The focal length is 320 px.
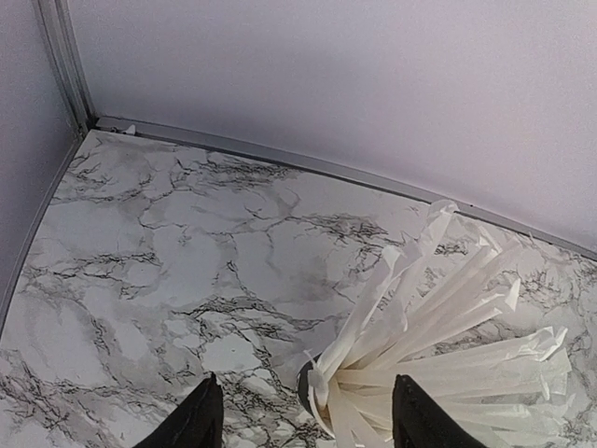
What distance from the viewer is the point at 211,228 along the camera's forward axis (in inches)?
13.67

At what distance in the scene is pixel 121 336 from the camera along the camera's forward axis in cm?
27.0

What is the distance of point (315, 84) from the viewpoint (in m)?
0.335

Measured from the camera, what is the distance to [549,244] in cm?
50.3

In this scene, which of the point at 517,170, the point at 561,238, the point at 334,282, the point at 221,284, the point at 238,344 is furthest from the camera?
the point at 561,238

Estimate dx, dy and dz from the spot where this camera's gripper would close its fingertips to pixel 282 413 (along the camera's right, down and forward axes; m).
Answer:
(-0.023, 0.129, 0.184)

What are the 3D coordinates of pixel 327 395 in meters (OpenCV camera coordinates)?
(0.017, 0.119, 0.206)

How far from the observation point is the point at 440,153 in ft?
1.326

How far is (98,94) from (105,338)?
333 millimetres

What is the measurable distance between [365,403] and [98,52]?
1.560 ft

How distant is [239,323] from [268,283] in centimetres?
5.4

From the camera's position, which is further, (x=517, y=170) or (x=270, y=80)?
(x=517, y=170)

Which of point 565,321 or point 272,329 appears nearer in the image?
point 272,329

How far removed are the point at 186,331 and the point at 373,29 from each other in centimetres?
35.6

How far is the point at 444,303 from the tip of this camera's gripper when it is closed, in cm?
10.9

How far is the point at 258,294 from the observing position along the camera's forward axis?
0.328 m

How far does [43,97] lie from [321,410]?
469 mm

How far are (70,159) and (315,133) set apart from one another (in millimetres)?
343

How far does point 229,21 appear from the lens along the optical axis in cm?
27.1

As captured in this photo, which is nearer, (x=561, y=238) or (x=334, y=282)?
(x=334, y=282)

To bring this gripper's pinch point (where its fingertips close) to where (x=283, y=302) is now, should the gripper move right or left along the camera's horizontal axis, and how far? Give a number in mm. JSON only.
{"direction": "left", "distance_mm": 24}

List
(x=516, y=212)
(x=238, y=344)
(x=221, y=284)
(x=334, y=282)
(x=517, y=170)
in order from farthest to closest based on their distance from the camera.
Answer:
(x=516, y=212)
(x=517, y=170)
(x=334, y=282)
(x=221, y=284)
(x=238, y=344)

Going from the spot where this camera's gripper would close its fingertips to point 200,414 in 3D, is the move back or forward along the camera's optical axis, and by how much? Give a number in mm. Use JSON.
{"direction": "back", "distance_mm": 20}

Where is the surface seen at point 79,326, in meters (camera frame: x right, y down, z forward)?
(-0.234, 0.100, 0.260)

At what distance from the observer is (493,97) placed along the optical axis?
1.003 feet

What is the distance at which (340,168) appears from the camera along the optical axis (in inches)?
17.22

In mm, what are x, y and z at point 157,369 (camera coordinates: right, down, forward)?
(-144, 136, 266)
